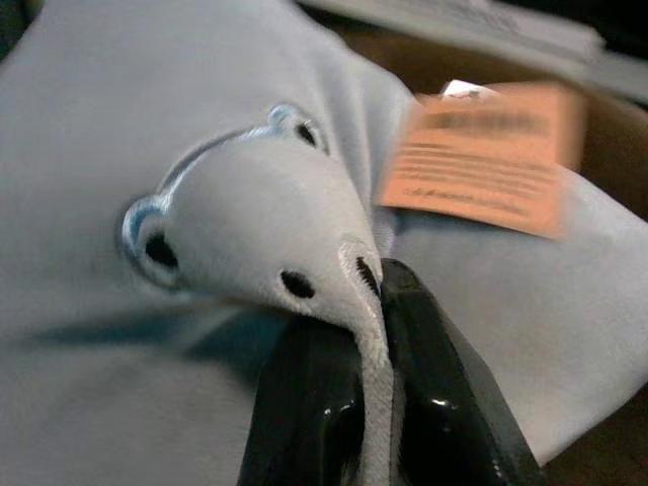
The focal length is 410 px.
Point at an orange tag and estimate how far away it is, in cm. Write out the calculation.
Position in the image: (485, 162)
Edges: (404, 132), (561, 163)
Apparent size = √((561 - 404)² + (163 - 132)²) = 160 px
True size ≈ 4.7 cm
Depth = focal length × true size / apparent size = 410 × 4.7 / 160 = 12.0 cm
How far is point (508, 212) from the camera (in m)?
0.110
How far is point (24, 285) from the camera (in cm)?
8.4
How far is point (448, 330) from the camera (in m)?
0.068
